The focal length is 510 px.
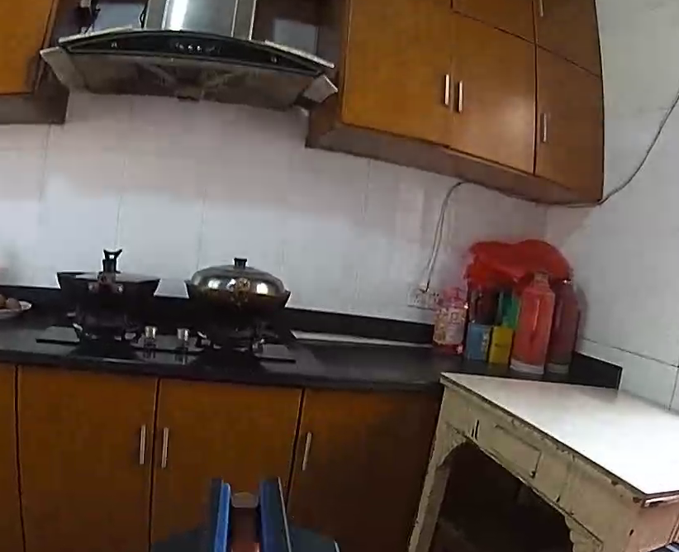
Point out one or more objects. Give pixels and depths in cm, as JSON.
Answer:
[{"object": "worn cream side table", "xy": [620, 441], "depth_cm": 93.6}]

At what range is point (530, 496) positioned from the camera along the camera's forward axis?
142.6 cm

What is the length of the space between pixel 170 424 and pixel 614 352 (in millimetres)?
1586

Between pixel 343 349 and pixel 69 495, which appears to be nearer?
pixel 69 495

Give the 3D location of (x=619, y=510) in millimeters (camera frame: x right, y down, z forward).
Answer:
(492, 358, 702)

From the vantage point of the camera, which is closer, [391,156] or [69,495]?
[69,495]

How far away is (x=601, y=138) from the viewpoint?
1873 mm

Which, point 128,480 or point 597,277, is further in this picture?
point 597,277

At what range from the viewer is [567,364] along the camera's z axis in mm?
1872

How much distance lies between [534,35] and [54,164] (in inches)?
73.88

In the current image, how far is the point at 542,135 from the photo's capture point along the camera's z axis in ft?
5.812

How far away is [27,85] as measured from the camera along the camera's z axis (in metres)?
1.244

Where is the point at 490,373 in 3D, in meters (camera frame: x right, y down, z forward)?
(0.526, 0.314, 1.685)

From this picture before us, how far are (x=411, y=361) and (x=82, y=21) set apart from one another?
1.722m

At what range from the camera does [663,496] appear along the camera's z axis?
0.663 m

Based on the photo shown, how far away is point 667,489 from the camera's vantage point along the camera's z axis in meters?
0.672

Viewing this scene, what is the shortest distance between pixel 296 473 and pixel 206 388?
35.6cm

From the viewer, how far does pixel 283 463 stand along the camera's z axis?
132.6 centimetres
